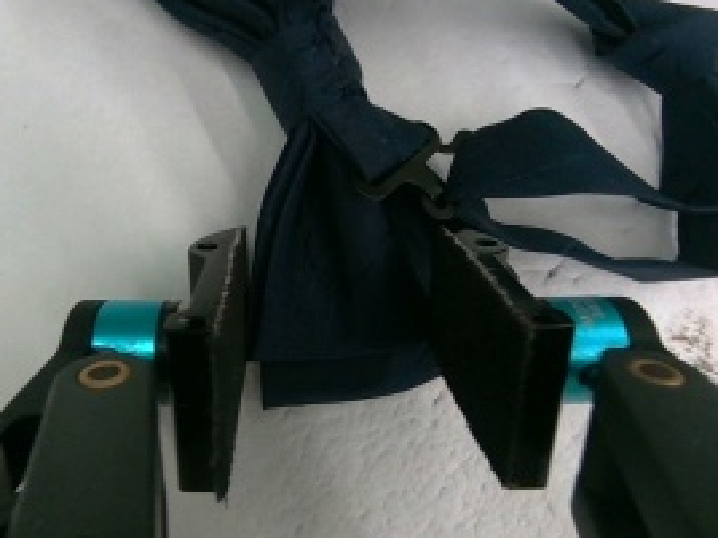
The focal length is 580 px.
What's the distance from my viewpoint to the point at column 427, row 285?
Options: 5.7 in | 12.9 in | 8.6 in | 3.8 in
3.8 in

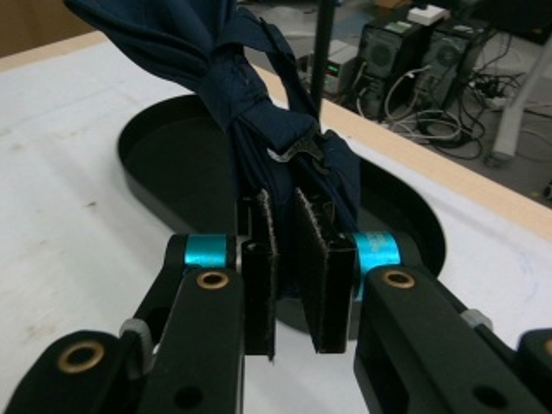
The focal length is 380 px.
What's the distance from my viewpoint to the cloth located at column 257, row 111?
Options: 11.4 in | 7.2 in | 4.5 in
4.5 in

